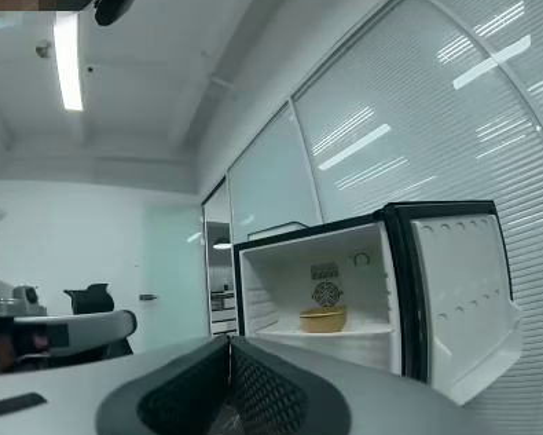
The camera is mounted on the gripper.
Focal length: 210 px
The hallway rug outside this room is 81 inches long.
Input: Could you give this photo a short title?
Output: Open Appliance in a Bright Office
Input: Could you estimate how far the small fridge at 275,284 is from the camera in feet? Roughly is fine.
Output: 2
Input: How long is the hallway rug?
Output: 81 inches
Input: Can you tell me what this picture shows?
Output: A small fridge stands open with a yellowish bowl inside, next to a frosted glass partition in a white room, seen from just behind a dark gripper.
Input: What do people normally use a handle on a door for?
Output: It is used to pull or push the door open and closed.
